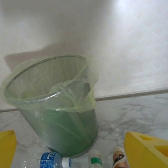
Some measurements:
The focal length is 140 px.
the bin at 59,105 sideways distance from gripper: Left: 2.6 cm.
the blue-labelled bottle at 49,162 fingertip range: 38.5 cm.
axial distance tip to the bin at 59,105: 20.2 cm.
